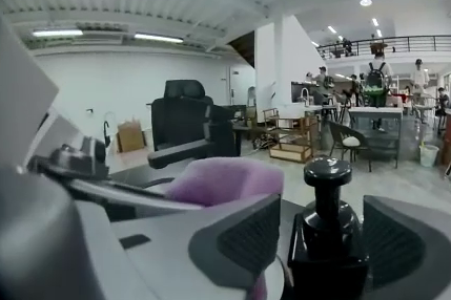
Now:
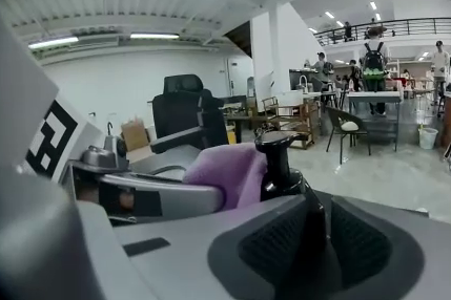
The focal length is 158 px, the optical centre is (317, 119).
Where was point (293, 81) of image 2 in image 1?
[295, 93]
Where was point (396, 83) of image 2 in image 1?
[397, 99]
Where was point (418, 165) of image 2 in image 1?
[419, 182]
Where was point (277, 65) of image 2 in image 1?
[279, 76]
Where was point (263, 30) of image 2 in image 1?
[267, 41]
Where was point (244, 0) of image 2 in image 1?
[250, 9]
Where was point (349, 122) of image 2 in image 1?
[351, 137]
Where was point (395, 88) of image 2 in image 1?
[396, 104]
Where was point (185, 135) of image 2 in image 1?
[192, 149]
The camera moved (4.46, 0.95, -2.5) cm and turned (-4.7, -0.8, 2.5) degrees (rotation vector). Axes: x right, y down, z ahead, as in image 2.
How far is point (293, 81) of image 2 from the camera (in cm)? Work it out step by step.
Match in image 1: (295, 93)
Lens distortion: small
Without the rotation = (295, 93) rotated by (4.7, 0.8, -2.5) degrees = (295, 81)
Disparity in x = 295 - 293 = 2 px, too small to triangulate
Depth ≈ 333.1 cm
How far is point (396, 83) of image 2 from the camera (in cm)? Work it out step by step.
Match in image 1: (397, 99)
Lens distortion: too large to triangulate
Depth ≈ 334.1 cm
